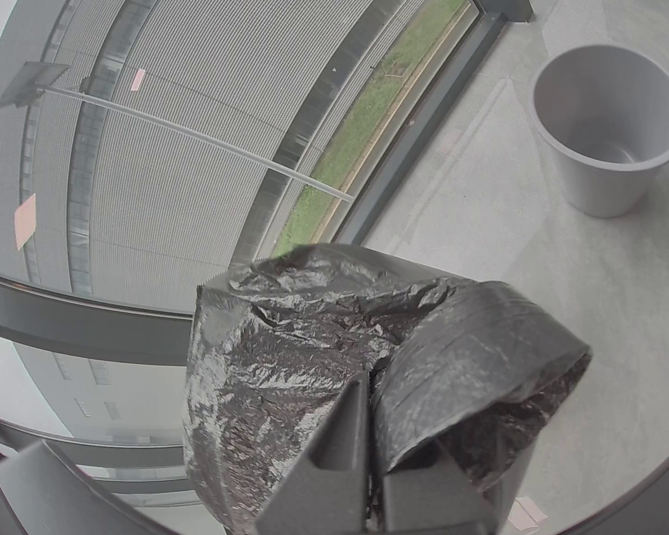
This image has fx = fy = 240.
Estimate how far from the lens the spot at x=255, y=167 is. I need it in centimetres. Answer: The camera is 57.0 centimetres from the spot at x=255, y=167.
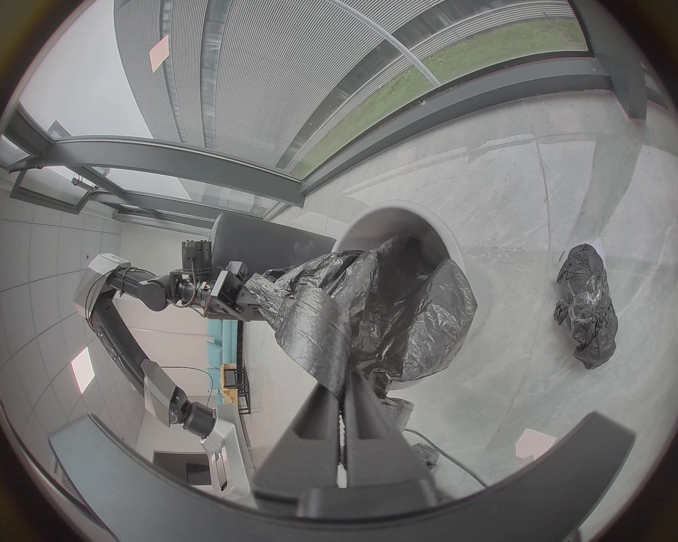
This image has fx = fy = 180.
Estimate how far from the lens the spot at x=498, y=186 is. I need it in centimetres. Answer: The camera is 26.8 centimetres from the spot at x=498, y=186.
